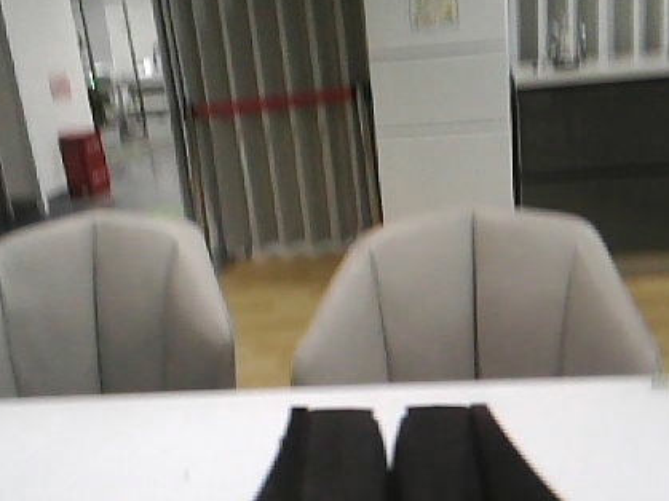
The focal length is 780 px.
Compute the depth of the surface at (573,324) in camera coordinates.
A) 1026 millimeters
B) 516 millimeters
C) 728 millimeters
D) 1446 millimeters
A
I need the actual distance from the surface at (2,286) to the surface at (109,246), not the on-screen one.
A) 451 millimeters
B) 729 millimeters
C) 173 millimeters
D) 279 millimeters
C
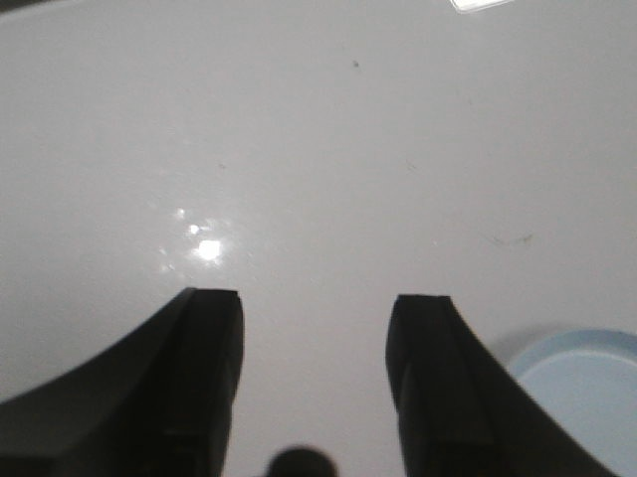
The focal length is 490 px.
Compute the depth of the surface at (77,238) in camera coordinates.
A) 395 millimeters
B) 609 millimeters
A
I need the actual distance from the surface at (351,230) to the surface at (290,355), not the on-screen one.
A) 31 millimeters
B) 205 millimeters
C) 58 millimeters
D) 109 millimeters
D
